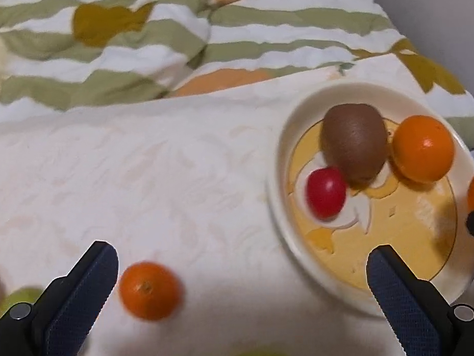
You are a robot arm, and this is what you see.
### Which side of the frame should the arm head for if it wants to avoid the small red fruit located at <326, 189>: left or right?
left

### Which side of the image, right or left, is nearer to the small red fruit located at <326, 189>?
right

